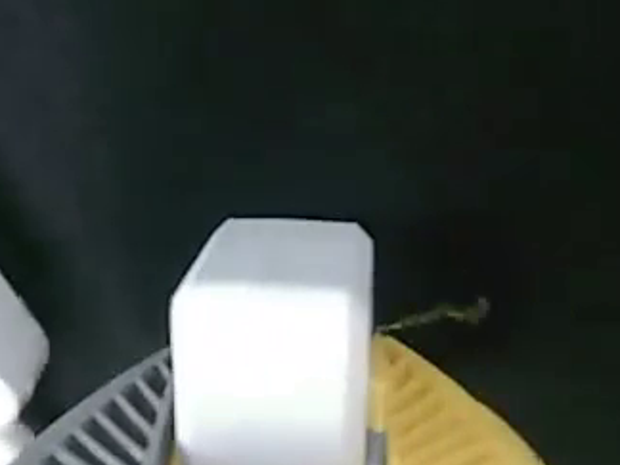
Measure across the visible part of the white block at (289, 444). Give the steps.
Real size ~ 2.2 cm
Edge pixels: (178, 441), (363, 447)
Size in the image = sqrt((363 - 178)**2 + (447 - 441)**2) = 185 px
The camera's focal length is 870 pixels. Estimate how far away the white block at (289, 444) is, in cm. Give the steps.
Distance = focal length * real size / size in the image = 870 * 2.2 / 185 = 10.3 cm
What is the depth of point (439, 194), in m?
0.11
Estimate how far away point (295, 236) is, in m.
0.11
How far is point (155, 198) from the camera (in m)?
0.12
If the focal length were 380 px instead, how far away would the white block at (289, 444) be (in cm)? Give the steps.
Distance = focal length * real size / size in the image = 380 * 2.2 / 185 = 4.5 cm
